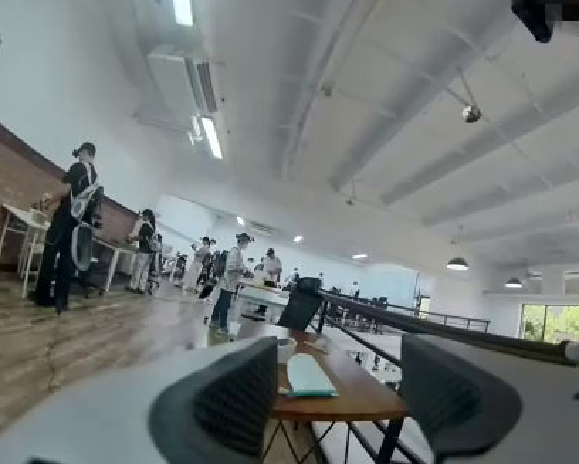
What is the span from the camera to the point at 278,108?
3.12 m

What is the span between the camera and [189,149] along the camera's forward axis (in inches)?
193.50

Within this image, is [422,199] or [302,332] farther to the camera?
[422,199]

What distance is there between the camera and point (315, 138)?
3657 mm

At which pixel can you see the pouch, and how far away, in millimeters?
[307,378], 610 millimeters

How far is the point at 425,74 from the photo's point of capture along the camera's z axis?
1.38m

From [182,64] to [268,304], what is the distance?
287.8 cm

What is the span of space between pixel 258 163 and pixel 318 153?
1.53 meters

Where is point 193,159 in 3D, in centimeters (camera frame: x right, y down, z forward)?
(-230.7, -168.7, 491.2)

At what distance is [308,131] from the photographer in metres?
3.53

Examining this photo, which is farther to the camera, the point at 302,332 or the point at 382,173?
the point at 382,173

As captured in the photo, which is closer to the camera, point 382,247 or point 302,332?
point 302,332

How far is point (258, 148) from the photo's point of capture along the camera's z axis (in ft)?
14.24

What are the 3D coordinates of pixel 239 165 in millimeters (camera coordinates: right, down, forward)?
(-1215, -1560, 4997)

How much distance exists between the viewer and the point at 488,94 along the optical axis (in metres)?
1.64

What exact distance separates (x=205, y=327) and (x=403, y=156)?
175.05 inches

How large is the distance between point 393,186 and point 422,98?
260.0 centimetres

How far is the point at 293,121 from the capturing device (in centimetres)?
326.0
